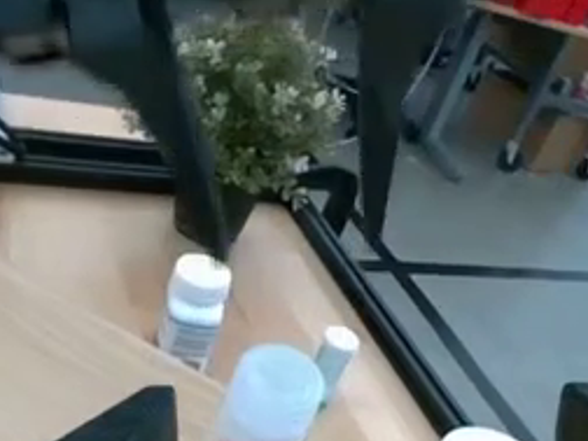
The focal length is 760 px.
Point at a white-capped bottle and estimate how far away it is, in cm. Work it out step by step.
Pixel: (192, 316)
Edges: (166, 304), (223, 317)
Apparent size = sqrt((223 - 166)^2 + (317 - 304)^2) = 58 px
Physical size ≈ 4.0 cm
Depth = focal length * physical size / apparent size = 760 * 4.0 / 58 = 52.4 cm
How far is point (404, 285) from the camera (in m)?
2.431
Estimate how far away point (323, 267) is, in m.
0.735
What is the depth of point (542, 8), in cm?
287.3
